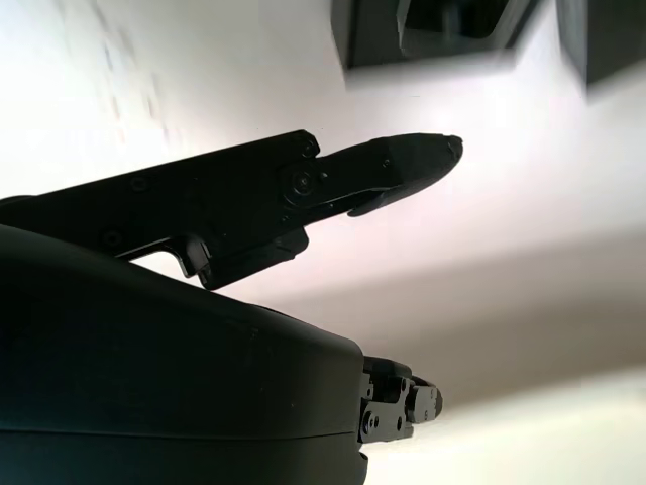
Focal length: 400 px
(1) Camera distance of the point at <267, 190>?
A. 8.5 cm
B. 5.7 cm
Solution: A
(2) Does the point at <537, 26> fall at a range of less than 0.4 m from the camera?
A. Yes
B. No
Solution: A
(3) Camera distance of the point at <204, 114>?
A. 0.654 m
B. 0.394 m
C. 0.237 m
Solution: C
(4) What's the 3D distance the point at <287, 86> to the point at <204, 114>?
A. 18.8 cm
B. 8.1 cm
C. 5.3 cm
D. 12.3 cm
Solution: C
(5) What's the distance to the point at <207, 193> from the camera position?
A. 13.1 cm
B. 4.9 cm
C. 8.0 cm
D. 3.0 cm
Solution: C
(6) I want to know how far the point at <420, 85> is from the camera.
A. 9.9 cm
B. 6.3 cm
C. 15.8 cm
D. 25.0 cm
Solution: D
